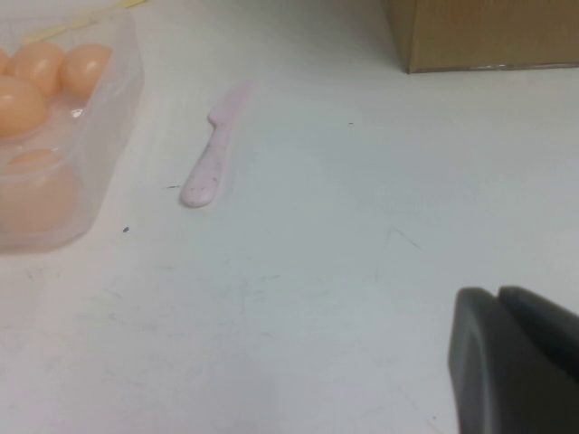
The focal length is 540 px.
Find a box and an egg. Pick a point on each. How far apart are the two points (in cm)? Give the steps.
Box: at (441, 35), depth: about 42.0 cm
Egg: at (85, 62), depth: about 40.7 cm
Gap across the image: about 26.7 cm
Depth gap = 42.0 - 40.7 = 1.3 cm
Distance = sqrt(gap across the image^2 + depth gap^2) = sqrt(26.7^2 + 1.3^2) = 26.7 cm
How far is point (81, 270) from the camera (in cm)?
30.6
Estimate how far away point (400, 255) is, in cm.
29.4
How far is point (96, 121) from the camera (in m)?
0.335
